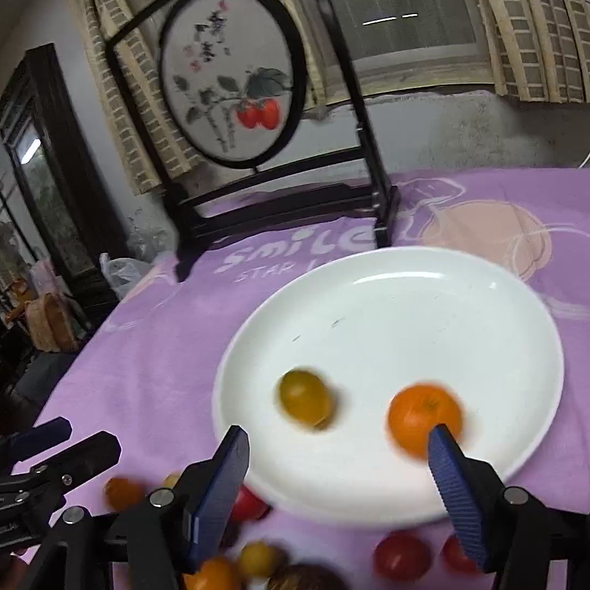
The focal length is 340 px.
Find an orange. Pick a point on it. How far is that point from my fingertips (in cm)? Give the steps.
Where the fingertips would meet: pixel (344, 437), depth: about 12.9 cm
Orange: pixel (422, 406), depth: about 17.7 cm
Ahead = object depth - fingertip depth = 17.7 - 12.9 = 4.8 cm
Right of the fingertips: about 4.3 cm
Down from the fingertips: about -0.3 cm
Straight-line distance = sqrt(ahead^2 + right^2 + down^2) = sqrt(4.8^2 + 4.3^2 + (-0.3)^2) = 6.5 cm
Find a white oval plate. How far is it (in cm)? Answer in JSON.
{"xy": [386, 320], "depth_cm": 29.0}
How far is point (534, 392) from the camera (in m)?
0.190
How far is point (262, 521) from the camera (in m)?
0.197
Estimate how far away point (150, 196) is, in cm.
119.9
